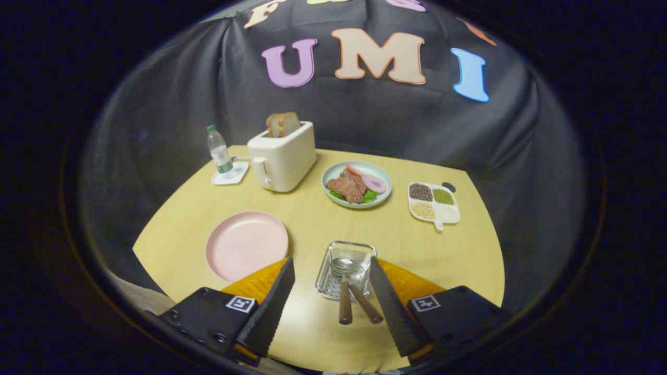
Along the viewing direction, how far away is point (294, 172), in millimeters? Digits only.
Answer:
476
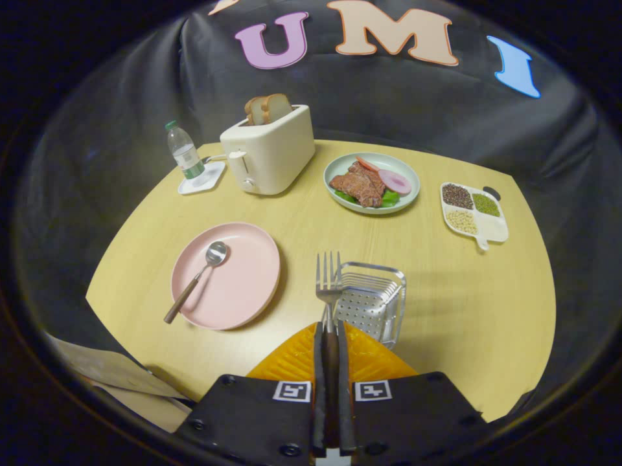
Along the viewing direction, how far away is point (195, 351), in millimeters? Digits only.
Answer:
267
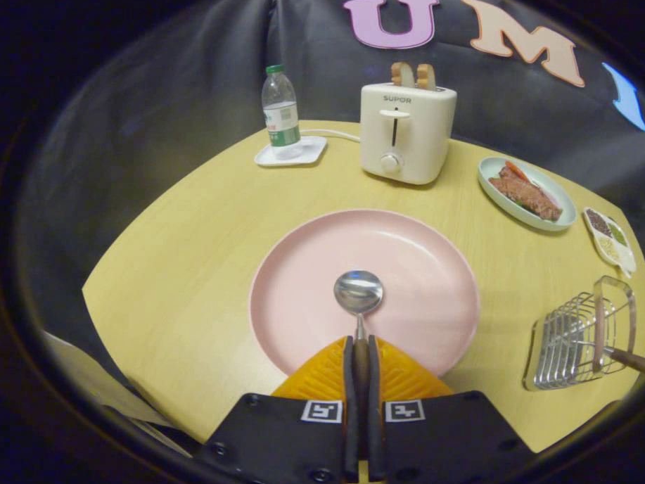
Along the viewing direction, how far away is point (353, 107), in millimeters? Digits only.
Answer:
634
